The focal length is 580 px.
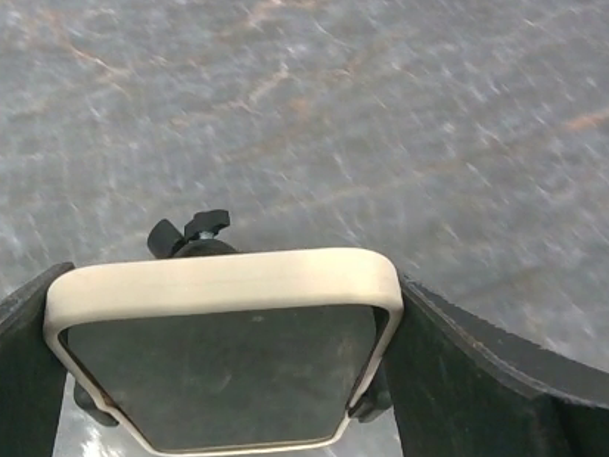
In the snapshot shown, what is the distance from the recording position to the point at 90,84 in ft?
1.330

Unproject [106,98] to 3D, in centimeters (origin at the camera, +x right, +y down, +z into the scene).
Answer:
(-14.4, -9.5, 40.3)

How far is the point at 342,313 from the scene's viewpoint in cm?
12.0

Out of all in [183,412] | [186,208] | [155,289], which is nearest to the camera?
[155,289]

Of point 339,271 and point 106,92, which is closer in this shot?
point 339,271

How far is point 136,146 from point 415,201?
0.638 feet

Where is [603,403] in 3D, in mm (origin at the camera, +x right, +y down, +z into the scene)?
(33, 19, 70)

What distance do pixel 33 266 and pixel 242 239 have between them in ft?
0.460

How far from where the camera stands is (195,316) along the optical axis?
115 mm

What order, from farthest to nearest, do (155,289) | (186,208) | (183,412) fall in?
1. (186,208)
2. (183,412)
3. (155,289)

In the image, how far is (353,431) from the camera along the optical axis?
350 mm

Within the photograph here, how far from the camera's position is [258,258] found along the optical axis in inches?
4.66

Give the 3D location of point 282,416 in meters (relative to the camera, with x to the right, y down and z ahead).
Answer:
(-0.007, 0.058, 0.182)

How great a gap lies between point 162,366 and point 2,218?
0.970 ft

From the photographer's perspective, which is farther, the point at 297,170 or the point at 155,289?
the point at 297,170

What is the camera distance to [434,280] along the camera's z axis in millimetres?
379

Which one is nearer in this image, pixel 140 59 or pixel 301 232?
pixel 301 232

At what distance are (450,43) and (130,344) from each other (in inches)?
14.83

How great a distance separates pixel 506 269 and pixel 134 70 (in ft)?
0.955

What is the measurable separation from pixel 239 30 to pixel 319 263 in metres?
0.348

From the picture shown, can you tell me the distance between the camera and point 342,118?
40.8 centimetres

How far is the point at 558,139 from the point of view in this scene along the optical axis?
1.355 ft

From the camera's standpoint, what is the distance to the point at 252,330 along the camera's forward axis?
0.406ft
